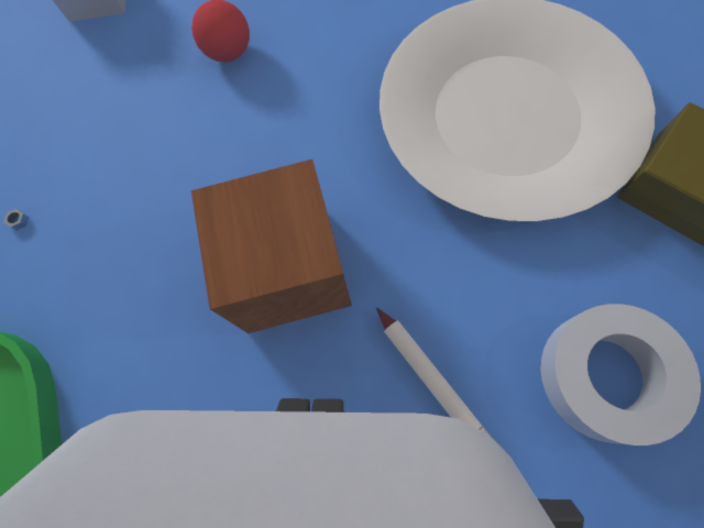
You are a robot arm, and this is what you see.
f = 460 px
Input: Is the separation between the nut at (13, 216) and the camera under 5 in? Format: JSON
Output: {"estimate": false}
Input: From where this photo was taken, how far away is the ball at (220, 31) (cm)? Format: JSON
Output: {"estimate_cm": 25.8}
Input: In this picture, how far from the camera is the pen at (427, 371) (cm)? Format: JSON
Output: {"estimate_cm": 21.0}
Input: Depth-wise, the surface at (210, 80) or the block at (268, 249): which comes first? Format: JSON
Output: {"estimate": "block at (268, 249)"}
